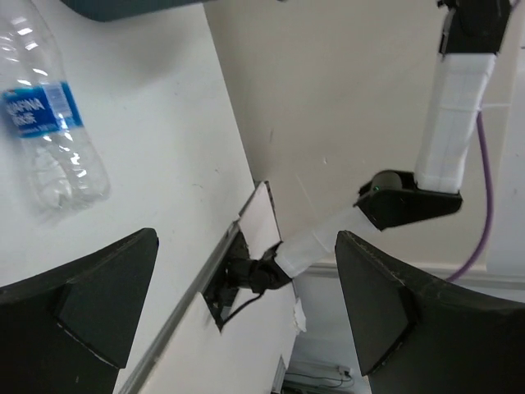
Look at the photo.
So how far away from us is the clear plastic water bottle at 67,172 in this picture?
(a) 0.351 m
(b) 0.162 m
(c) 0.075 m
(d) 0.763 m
(a) 0.351 m

